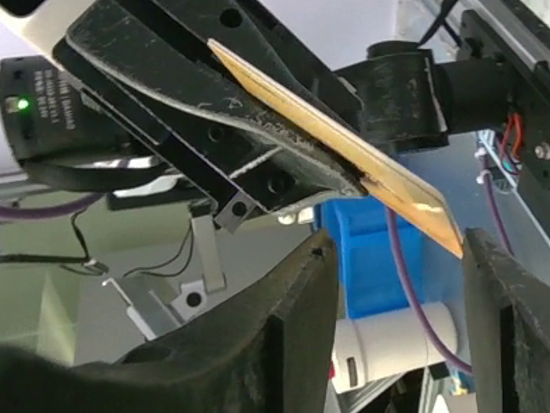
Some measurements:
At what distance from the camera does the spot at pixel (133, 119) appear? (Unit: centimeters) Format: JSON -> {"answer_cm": 23.9}
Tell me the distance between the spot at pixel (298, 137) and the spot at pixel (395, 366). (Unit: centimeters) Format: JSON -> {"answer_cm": 62.6}
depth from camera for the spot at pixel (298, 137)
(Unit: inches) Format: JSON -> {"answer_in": 7.2}
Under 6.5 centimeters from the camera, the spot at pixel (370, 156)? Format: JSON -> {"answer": false}
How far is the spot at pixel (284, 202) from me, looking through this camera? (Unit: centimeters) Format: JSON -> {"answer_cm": 23.5}
